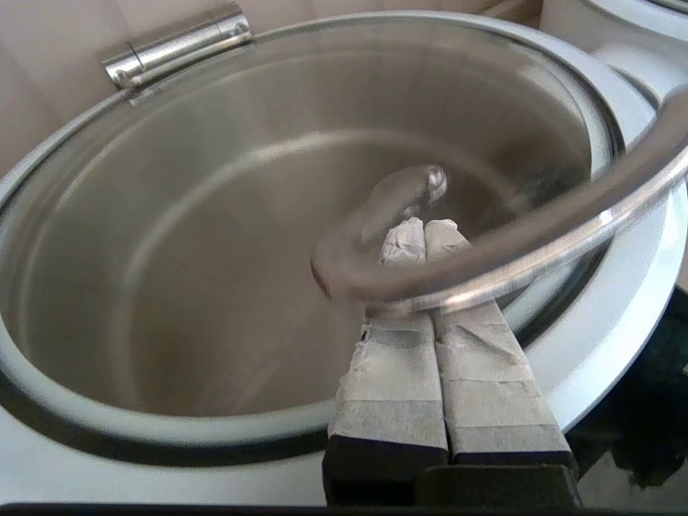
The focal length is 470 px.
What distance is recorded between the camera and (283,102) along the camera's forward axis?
1.191 feet

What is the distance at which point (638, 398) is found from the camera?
0.29 m

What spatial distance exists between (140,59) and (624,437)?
1.424 ft

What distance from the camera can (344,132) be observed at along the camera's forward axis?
0.37 m

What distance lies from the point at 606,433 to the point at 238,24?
407 mm

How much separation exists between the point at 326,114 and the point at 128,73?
148 mm

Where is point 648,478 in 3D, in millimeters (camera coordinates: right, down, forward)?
(184, 134, 262)

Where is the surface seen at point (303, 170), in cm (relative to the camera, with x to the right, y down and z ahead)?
(-3.1, -6.9, 37.5)

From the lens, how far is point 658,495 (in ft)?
0.84

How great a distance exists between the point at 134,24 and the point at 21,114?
0.11 m

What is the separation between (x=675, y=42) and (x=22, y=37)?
0.46m

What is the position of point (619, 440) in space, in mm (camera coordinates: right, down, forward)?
(174, 116, 277)

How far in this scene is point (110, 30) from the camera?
0.37 metres

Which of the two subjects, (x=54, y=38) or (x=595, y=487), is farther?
(x=54, y=38)

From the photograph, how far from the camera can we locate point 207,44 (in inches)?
14.96

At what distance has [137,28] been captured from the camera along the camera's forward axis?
379mm

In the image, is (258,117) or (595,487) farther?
(258,117)

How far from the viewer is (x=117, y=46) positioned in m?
0.38

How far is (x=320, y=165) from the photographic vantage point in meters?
0.37

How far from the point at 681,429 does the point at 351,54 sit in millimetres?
340
